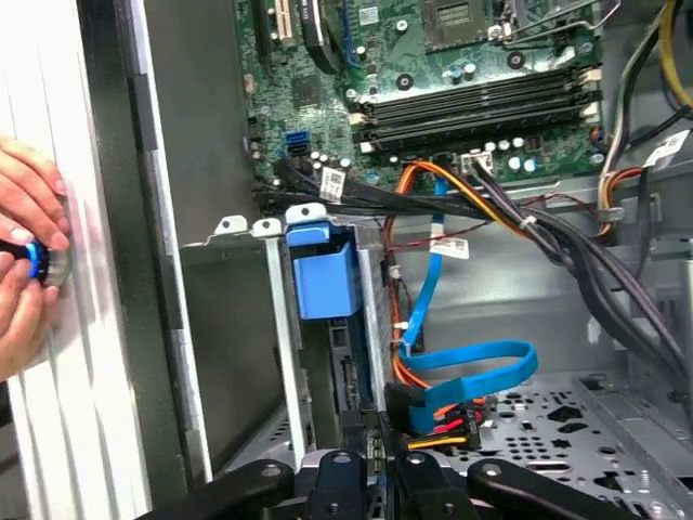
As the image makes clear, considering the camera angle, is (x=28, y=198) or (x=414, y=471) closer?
(x=414, y=471)

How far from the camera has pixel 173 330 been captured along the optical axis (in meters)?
0.183

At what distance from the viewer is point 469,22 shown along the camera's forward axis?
292mm

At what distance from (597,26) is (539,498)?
11.11 inches

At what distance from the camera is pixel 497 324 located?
32.0cm

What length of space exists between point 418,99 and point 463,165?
60 mm

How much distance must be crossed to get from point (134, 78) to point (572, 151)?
10.36 inches

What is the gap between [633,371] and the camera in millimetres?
284

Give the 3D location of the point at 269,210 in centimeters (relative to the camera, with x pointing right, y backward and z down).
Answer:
(-5.6, -32.4, -4.1)

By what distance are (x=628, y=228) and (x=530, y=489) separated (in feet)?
0.690

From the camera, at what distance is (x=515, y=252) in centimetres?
31.5

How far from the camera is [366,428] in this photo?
14.5cm

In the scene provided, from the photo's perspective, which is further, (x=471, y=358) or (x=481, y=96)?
(x=481, y=96)

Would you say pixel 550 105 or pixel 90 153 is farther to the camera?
pixel 90 153

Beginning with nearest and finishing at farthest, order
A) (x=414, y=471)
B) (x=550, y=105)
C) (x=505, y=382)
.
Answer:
(x=414, y=471), (x=505, y=382), (x=550, y=105)

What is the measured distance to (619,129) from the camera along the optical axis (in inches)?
10.75

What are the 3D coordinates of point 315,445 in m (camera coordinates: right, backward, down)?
(-0.013, -0.191, 0.081)

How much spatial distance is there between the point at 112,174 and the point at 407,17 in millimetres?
232

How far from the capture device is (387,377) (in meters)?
0.206

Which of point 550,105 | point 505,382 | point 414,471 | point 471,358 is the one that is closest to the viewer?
point 414,471

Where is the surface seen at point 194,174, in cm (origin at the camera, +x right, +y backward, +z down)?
(-8.0, -22.9, -4.8)

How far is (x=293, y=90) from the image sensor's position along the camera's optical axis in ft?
1.050

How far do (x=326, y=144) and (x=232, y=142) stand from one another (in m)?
0.069
